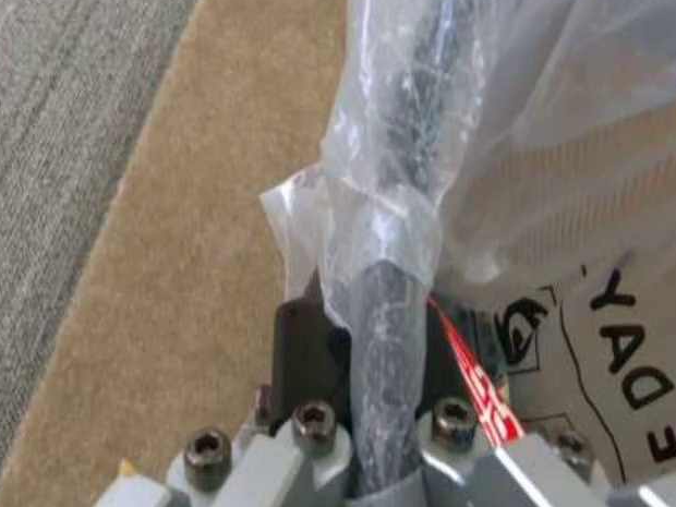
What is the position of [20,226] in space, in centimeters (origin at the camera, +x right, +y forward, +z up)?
(-28.0, 44.9, 1.8)

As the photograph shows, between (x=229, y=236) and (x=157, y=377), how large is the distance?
0.120 m

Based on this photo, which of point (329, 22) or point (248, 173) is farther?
point (329, 22)

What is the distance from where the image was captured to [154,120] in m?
0.524

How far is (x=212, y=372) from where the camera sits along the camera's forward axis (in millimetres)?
430

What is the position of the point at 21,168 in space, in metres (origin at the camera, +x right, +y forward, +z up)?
(-0.292, 0.471, 0.059)

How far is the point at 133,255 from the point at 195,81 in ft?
0.554

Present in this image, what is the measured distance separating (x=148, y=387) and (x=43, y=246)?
14.0 cm

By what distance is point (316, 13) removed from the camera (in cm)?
63.6

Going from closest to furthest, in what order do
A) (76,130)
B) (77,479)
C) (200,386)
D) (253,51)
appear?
(77,479), (200,386), (76,130), (253,51)

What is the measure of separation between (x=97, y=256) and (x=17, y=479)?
152mm

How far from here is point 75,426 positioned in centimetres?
39.1

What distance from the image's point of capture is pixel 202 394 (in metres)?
0.422

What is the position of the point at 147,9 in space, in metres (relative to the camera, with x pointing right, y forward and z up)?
(-0.213, 0.588, 0.203)

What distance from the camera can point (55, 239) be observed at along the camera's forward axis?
0.453 metres

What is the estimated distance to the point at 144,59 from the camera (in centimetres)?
55.8

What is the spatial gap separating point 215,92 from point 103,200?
0.146m

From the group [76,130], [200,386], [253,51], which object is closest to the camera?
[200,386]

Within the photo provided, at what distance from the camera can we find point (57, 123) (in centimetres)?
50.0

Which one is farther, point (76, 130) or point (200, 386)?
point (76, 130)

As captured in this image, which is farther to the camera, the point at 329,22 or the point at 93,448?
the point at 329,22

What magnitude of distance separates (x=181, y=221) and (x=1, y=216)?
0.156 m

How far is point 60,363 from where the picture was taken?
1.341 ft
